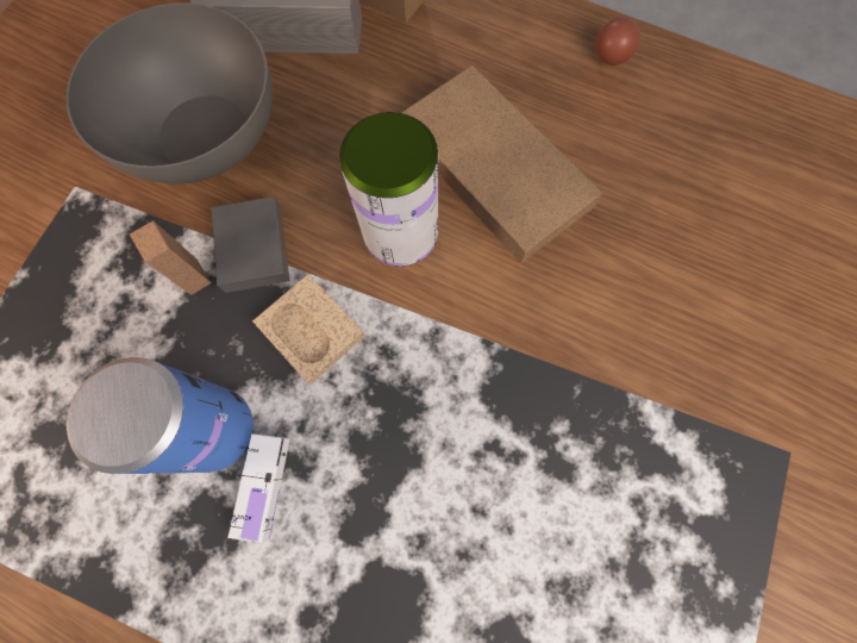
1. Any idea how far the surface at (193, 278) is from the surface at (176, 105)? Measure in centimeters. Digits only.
20
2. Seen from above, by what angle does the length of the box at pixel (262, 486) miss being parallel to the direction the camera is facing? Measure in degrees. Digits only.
11
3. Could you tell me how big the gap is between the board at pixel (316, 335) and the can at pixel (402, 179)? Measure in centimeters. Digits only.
5
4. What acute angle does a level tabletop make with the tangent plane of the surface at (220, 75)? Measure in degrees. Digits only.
42
